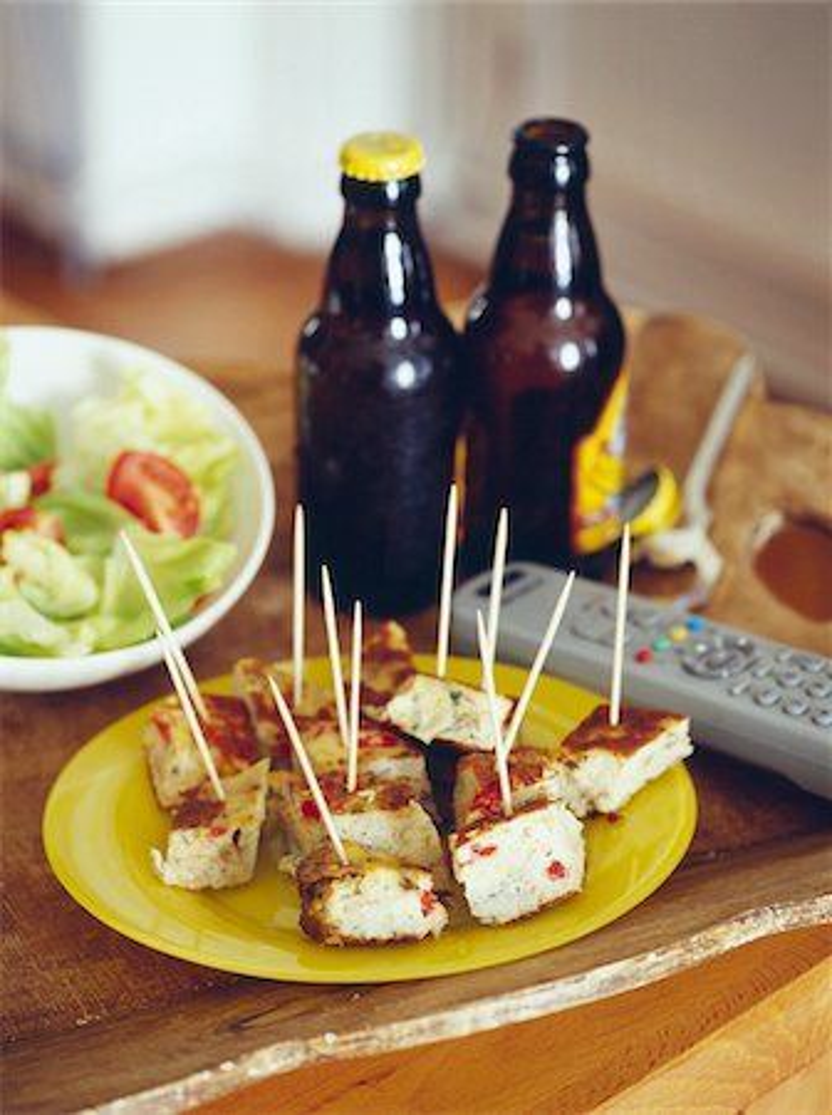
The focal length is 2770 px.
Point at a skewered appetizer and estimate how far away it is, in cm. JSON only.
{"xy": [357, 818], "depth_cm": 93.4}
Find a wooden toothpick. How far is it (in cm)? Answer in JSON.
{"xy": [620, 633], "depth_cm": 99.0}
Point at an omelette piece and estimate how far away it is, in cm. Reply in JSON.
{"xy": [367, 898], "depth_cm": 90.1}
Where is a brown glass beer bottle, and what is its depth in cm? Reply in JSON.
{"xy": [377, 390], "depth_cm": 107.3}
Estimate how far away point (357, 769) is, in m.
0.97
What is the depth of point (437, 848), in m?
0.94
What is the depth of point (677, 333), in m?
1.34
